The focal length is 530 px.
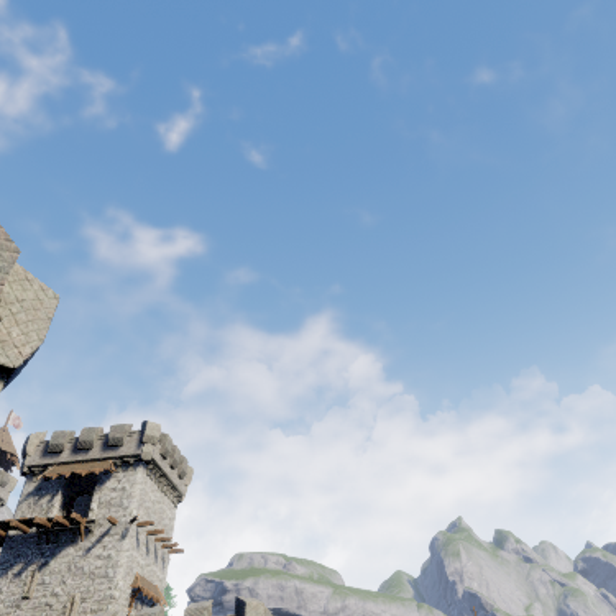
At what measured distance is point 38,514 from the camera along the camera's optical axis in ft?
154

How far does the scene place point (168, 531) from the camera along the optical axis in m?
53.0

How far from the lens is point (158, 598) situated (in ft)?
158

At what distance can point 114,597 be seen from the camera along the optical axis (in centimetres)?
4257

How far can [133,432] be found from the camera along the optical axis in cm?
4963

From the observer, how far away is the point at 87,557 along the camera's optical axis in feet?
146

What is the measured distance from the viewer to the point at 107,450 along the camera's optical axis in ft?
160

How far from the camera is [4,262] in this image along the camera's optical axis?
9.81 m

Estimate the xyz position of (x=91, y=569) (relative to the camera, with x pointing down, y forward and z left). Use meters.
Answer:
(18.86, 43.88, 15.67)

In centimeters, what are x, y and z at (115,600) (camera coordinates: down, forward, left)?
(2046, 4248, 1335)

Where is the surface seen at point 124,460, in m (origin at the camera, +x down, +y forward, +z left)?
(12.26, 48.23, 15.03)

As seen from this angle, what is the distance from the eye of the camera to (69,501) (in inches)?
1905
